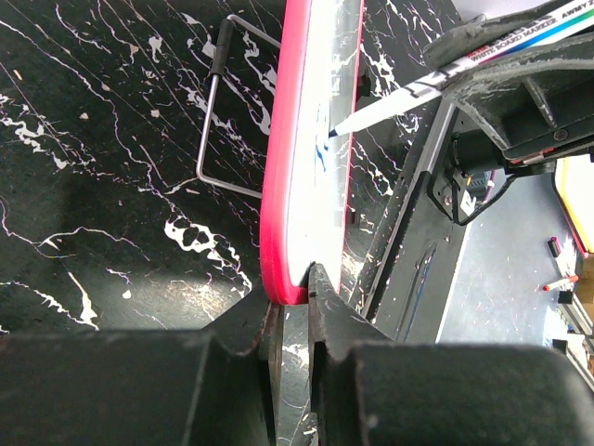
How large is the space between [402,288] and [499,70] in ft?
1.102

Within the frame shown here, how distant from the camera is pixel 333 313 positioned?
0.307ft

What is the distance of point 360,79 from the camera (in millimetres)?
416

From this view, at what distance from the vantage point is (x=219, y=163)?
0.999ft

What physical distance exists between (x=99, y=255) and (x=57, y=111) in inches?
3.91

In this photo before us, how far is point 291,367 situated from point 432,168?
0.327 meters

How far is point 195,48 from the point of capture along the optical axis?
0.300 m

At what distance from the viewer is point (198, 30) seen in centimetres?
30.3

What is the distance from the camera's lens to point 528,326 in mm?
655

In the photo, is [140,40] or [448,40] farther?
[140,40]

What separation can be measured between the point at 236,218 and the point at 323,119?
184 mm

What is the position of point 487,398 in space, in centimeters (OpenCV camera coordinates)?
(1.6, 1.5, 3.1)

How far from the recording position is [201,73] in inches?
11.86

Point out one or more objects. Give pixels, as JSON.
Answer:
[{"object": "thin wire stand", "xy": [209, 115]}]

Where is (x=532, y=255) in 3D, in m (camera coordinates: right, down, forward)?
(0.451, 0.057, 0.691)

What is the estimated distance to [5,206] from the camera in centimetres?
21.5

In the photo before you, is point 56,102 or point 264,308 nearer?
point 264,308
